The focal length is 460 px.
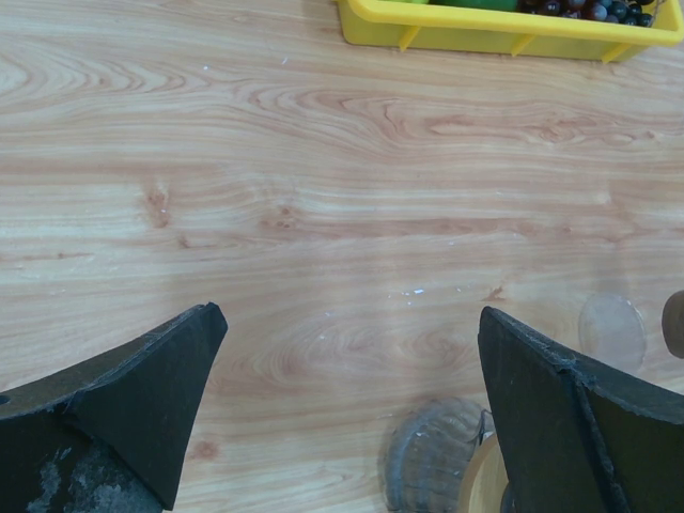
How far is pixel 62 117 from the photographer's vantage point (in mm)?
318

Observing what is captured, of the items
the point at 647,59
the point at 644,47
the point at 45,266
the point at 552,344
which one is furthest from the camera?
the point at 647,59

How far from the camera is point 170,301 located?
31.7 centimetres

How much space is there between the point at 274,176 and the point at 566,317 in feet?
0.964

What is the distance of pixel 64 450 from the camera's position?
7.0 centimetres

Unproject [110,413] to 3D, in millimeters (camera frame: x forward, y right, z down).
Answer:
(84, -42, 28)

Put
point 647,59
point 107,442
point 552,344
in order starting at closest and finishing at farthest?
point 107,442, point 552,344, point 647,59

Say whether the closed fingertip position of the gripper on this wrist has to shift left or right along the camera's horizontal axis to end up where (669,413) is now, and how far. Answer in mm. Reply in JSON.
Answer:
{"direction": "right", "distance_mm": 49}

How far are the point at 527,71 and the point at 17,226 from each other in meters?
0.465

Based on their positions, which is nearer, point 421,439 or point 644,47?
point 421,439

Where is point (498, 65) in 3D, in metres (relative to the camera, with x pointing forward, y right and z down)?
(0.457, 0.156, -0.190)

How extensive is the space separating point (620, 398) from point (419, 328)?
298mm

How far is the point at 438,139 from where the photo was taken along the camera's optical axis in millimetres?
415

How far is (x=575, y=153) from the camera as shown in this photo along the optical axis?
46.7 cm

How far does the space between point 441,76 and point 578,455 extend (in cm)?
40.6

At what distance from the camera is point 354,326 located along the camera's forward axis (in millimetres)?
356

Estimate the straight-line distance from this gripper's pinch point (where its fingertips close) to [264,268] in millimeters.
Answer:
202

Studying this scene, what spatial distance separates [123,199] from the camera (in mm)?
320

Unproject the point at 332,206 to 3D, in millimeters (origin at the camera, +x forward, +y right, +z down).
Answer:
(370, -7, -39)

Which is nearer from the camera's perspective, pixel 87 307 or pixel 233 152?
pixel 87 307

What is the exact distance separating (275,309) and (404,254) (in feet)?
0.382

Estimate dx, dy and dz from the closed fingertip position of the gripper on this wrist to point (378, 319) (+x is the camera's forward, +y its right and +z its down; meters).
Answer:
(0.214, 0.028, 0.030)

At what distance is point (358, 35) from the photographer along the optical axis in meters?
0.393

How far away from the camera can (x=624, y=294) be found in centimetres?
45.2

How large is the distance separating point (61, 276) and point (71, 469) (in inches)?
10.50

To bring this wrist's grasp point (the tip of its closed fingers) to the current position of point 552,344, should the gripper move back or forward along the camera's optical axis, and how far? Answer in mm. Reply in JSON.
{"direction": "back", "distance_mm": 40}

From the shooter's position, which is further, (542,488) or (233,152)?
(233,152)
